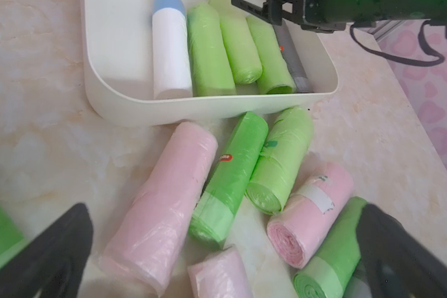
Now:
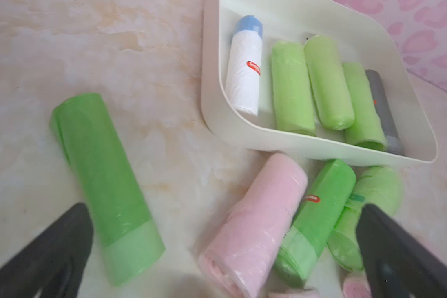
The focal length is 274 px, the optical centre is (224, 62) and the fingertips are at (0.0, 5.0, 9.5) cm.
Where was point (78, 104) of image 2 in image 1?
out of view
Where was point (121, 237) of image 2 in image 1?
out of view
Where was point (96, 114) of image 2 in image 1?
out of view
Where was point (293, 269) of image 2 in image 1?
[208, 235]
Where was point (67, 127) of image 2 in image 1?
out of view
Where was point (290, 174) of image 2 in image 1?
[196, 141]
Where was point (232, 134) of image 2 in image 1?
[126, 115]
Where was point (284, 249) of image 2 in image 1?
[197, 218]
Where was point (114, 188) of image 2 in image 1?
out of view
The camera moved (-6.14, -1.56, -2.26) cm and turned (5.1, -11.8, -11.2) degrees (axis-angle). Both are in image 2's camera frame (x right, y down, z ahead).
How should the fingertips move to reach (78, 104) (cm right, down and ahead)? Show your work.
Same point in image 1: out of view, so can't triangulate
Depth: about 24.3 cm
Right of the camera: about -12.9 cm
Down from the camera: about 3.5 cm
Offset = (right, down, depth) - fingertips = (-12.9, 3.5, 24.3) - (0.0, 5.0, 9.5) = (-12.9, -1.5, 14.8) cm
Between the fingers? no
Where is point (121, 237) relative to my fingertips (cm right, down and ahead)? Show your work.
Same point in image 1: out of view, so can't triangulate
Depth: about 21.1 cm
Right of the camera: about -7.9 cm
Down from the camera: about 12.6 cm
Offset = (right, down, depth) - fingertips = (-7.9, 12.6, 21.1) - (0.0, 5.0, 9.5) = (-7.9, 7.6, 11.6) cm
Between the fingers? no
